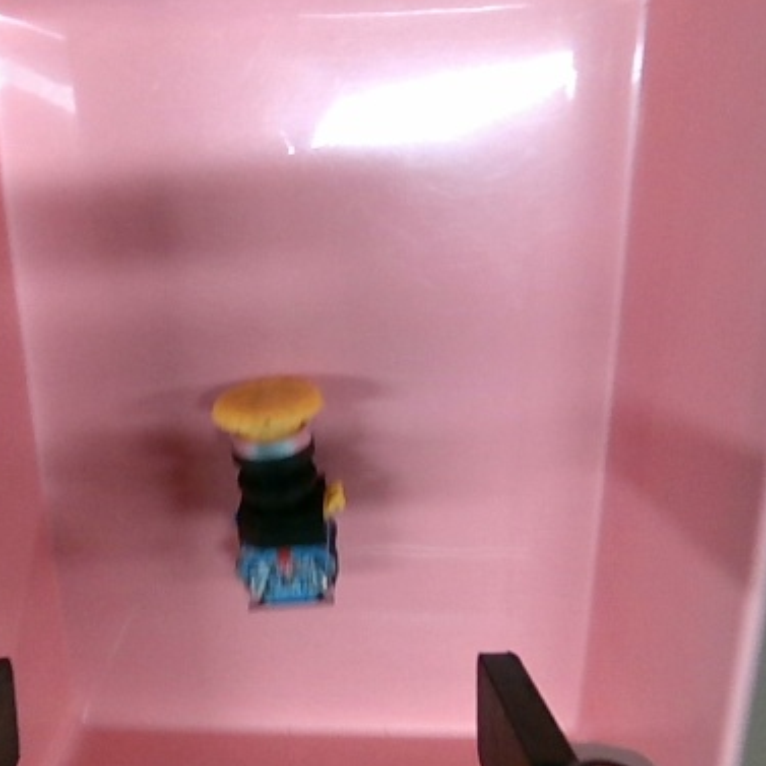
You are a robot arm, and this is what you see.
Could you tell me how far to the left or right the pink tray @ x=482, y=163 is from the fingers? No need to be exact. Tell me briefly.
From here, 75 millimeters to the right.
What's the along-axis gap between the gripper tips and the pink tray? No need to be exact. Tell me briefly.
About 120 millimeters along the axis.
